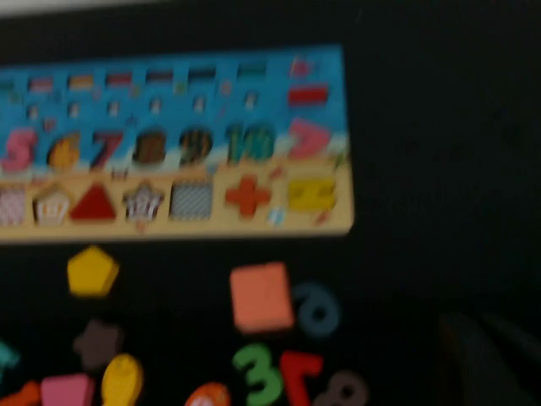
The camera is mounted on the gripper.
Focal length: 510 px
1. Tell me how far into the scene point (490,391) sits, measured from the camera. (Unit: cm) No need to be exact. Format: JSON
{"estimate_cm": 8}
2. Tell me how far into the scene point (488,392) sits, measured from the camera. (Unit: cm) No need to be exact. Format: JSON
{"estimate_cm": 8}
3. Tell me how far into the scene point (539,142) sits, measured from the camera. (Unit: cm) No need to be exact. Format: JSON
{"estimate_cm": 35}
